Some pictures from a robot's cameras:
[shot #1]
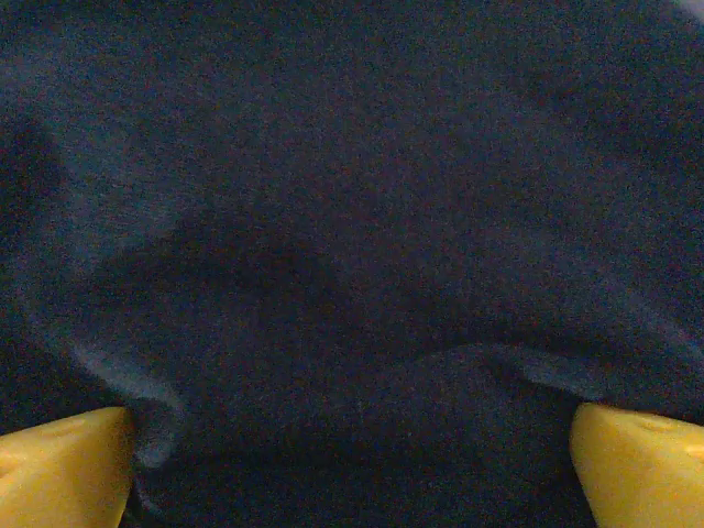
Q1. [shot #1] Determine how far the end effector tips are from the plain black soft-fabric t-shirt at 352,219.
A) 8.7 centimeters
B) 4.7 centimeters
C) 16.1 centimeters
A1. B

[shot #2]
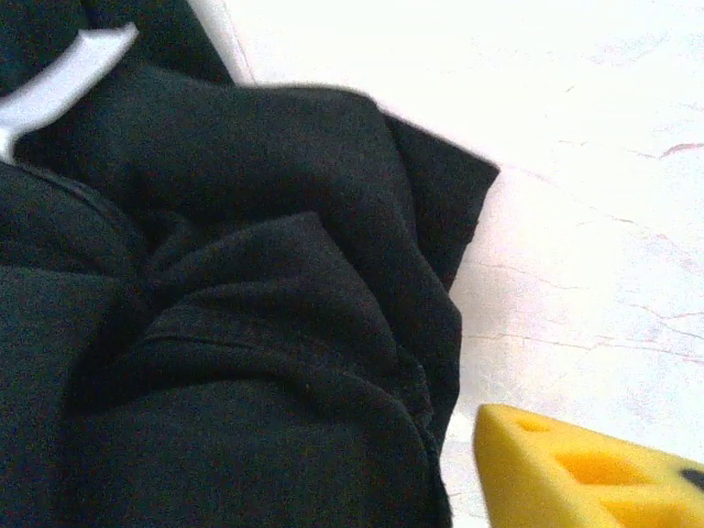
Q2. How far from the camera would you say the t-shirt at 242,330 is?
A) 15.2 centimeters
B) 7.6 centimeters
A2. B

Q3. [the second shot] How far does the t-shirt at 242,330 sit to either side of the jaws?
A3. 2.0 centimeters to the left

